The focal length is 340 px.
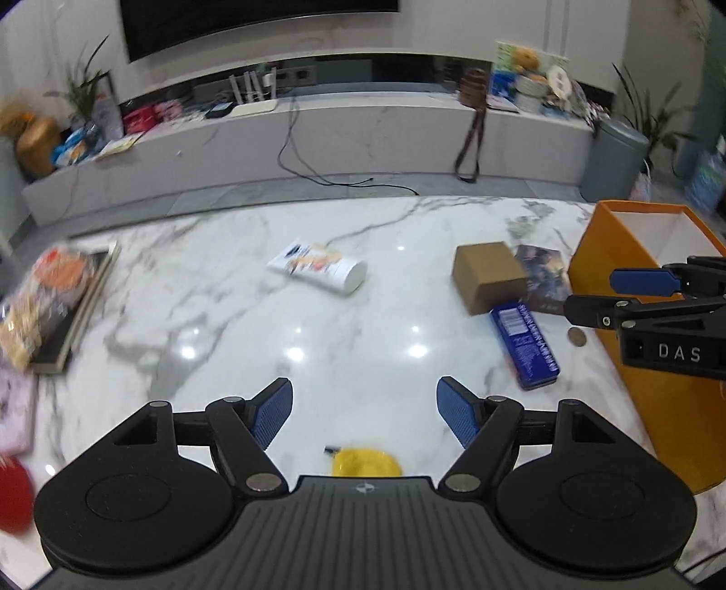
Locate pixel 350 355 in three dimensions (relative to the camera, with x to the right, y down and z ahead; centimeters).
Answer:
(-1.1, 4.8, 30.1)

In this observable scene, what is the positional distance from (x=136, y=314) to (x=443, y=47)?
4.876 feet

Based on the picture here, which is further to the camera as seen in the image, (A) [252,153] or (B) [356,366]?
(A) [252,153]

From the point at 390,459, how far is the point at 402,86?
152.6 cm

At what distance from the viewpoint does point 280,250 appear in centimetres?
40.3

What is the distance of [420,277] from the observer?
36.6 centimetres

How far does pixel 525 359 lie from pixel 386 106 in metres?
1.160

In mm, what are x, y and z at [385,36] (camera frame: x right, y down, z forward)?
(89, -1106, 1095)

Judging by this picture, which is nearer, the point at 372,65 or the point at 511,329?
the point at 511,329

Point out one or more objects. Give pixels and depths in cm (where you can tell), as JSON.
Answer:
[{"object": "picture card", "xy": [542, 277], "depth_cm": 32.8}, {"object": "orange bin", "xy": [656, 408]}, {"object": "white tube", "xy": [320, 268], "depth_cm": 34.6}, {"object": "long marble TV bench", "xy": [317, 135], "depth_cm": 120.6}, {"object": "blue flat box", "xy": [526, 347], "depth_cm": 28.3}, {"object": "brown cardboard box", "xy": [488, 277], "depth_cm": 29.9}]

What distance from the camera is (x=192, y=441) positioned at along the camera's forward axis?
8.2cm

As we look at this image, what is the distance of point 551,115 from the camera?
1.163 meters

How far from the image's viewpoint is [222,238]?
0.424m

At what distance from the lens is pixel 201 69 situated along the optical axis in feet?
3.741

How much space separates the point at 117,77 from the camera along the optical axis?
106.0 cm

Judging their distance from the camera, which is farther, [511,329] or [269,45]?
[269,45]

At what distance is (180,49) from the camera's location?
1038mm

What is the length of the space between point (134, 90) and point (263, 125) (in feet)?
2.746
